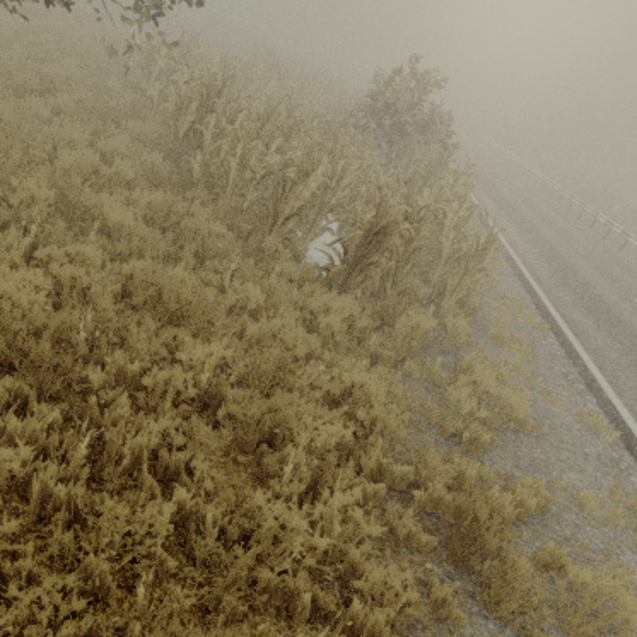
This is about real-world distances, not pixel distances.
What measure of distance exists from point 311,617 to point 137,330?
3.01 meters

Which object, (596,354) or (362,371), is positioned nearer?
(362,371)

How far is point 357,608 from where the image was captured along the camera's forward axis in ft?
11.6

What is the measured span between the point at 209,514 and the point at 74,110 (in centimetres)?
969

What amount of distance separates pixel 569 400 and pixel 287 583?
21.6 ft

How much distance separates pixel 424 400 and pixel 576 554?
213cm

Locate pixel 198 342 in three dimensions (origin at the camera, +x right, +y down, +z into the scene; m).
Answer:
(-1.17, 0.24, 5.13)

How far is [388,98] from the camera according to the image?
1813cm

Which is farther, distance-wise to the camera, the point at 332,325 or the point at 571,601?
the point at 332,325

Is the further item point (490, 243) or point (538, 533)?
point (490, 243)

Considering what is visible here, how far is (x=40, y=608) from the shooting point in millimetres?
2827

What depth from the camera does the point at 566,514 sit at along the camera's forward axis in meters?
5.96

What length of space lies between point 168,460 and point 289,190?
5427 millimetres

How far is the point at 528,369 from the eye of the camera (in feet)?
30.4

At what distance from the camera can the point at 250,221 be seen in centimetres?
958

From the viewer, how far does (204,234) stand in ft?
25.4

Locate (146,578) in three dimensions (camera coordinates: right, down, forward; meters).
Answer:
(-1.10, 1.65, 3.22)

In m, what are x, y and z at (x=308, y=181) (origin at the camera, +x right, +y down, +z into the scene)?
(-0.23, -2.14, 8.97)

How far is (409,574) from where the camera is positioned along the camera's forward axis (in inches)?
147

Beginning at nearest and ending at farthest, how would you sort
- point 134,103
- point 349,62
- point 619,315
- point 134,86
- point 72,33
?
point 134,103
point 619,315
point 134,86
point 72,33
point 349,62

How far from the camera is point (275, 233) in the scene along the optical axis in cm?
881

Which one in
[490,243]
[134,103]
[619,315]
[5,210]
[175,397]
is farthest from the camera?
[619,315]
